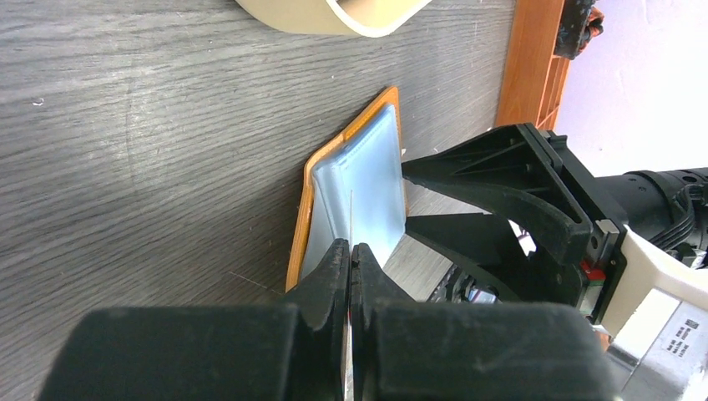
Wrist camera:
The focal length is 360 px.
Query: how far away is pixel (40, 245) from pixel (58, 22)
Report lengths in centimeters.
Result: About 5.3 centimeters
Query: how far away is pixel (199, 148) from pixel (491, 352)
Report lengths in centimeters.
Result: About 11.3 centimeters
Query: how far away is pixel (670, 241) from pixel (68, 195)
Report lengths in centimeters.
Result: About 25.0 centimeters
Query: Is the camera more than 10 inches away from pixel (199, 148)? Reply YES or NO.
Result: NO
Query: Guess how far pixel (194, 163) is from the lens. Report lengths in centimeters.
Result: About 11.9 centimeters
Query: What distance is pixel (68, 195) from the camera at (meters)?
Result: About 0.091 meters
